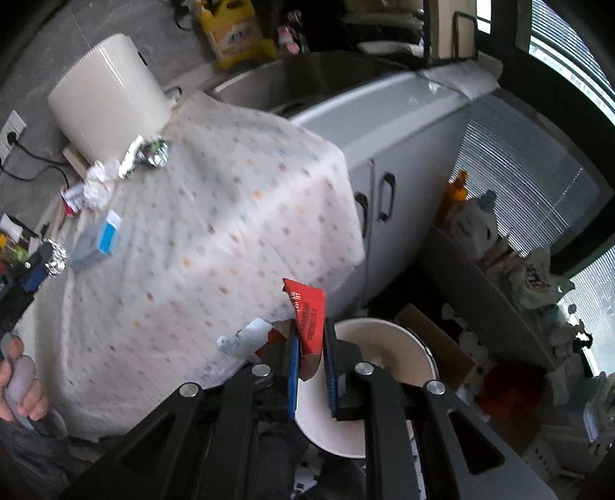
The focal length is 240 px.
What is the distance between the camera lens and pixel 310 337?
104mm

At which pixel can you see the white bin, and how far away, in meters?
[384, 346], 0.453 meters

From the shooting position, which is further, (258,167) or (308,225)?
(308,225)

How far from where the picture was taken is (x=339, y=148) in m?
0.22

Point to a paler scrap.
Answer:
[242, 339]

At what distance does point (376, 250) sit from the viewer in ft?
1.77

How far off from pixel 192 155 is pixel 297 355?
29.0 cm

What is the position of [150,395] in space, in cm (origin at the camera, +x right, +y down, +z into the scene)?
(-25.4, 21.4, 27.7)

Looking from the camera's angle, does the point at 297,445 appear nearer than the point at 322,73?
No

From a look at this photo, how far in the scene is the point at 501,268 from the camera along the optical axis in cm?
56.7

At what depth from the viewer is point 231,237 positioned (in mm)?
202

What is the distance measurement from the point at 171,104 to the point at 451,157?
62.8 cm

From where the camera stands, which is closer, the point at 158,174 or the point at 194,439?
the point at 194,439

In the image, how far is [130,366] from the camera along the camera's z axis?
0.693 ft

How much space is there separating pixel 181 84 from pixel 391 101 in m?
0.57

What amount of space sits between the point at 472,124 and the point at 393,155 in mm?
455

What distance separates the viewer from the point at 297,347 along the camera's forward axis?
0.10 meters

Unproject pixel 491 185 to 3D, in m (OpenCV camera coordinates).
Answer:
(0.564, -0.237, 0.530)

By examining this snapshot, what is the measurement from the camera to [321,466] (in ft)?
2.54
